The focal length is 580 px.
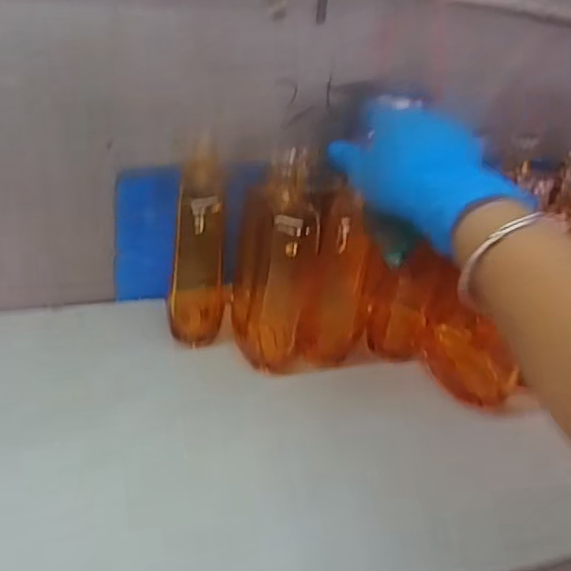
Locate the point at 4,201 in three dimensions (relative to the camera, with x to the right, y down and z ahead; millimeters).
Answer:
(-272, -78, 540)

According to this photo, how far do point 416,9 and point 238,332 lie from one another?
13.80 inches

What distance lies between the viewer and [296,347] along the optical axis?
1.821 feet

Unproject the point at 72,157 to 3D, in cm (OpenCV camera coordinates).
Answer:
(-20.6, -11.9, 54.8)

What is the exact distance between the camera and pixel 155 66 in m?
0.54

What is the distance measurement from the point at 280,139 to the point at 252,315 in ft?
0.66

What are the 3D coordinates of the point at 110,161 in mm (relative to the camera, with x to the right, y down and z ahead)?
(-173, -117, 562)

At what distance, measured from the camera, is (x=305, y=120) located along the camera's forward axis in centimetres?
63.0

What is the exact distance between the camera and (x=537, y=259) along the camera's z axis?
0.32 m

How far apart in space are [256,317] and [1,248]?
26.4 centimetres

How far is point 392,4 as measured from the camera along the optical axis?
593 mm

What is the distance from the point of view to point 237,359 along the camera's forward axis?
0.57 m

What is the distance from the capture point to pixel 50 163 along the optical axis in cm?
54.4

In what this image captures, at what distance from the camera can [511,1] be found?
2.098 feet

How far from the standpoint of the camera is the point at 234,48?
558mm

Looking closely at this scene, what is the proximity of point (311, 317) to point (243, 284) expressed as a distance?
0.07 m

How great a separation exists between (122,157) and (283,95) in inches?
6.73
